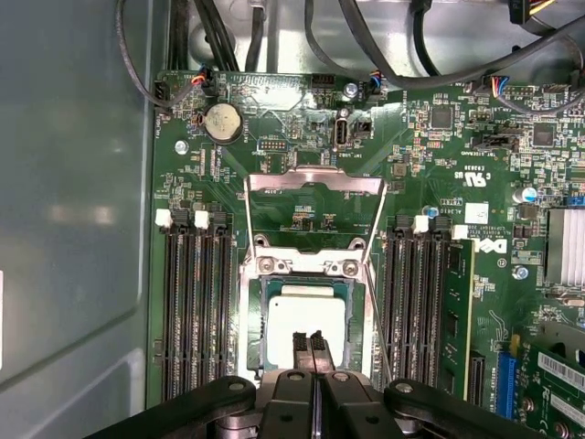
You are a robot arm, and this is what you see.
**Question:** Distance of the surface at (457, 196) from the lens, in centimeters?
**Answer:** 21

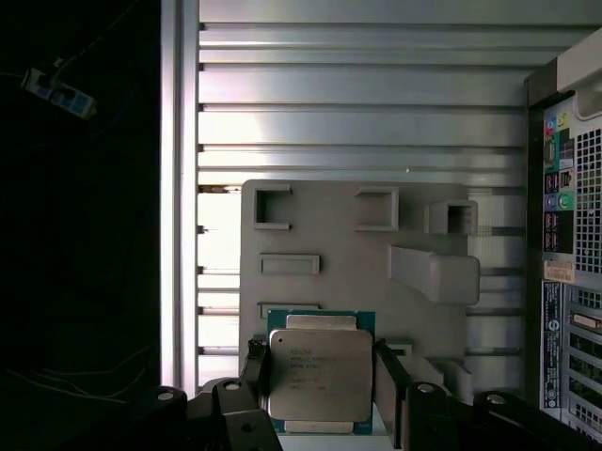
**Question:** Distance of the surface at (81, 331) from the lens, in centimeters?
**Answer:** 121

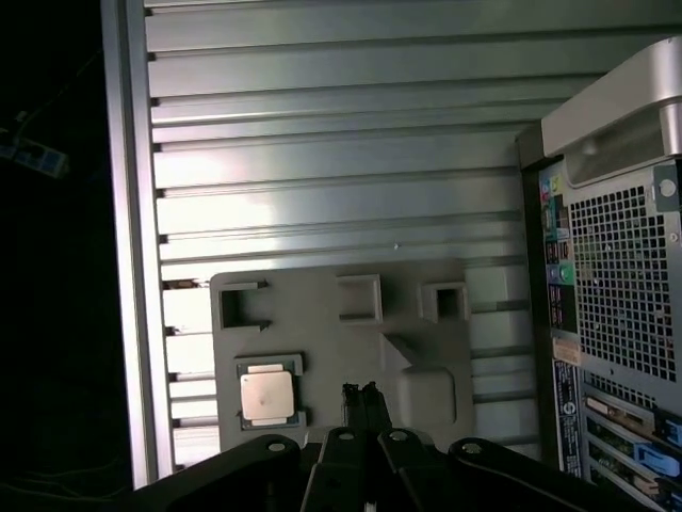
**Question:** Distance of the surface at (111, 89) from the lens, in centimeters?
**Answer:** 36

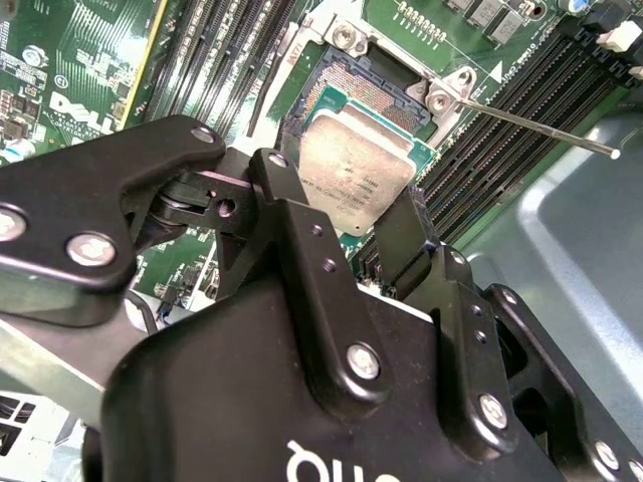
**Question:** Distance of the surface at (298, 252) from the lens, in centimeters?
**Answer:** 8

